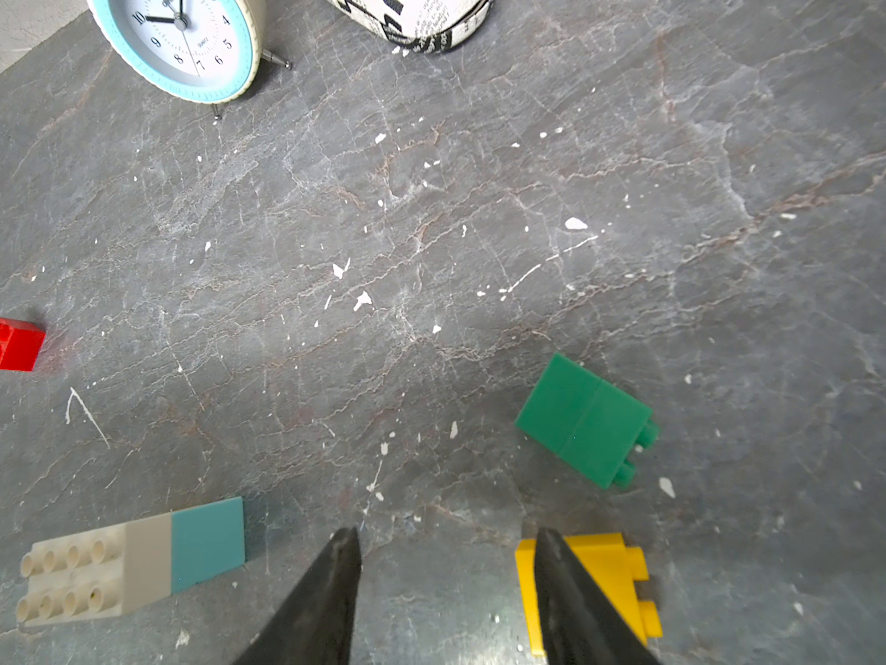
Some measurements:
<question>distance camera the light-blue plastic brick
A) 7.2 inches
B) 4.6 inches</question>
<answer>A)</answer>
<question>Verify: width of the light-blue plastic brick > 0.6 inches?
A) Yes
B) No</question>
<answer>A)</answer>
<question>Distance of the pale-blue alarm clock from the lens?
A) 8.8 inches
B) 21.4 inches
C) 5.6 inches
D) 13.7 inches</question>
<answer>A)</answer>
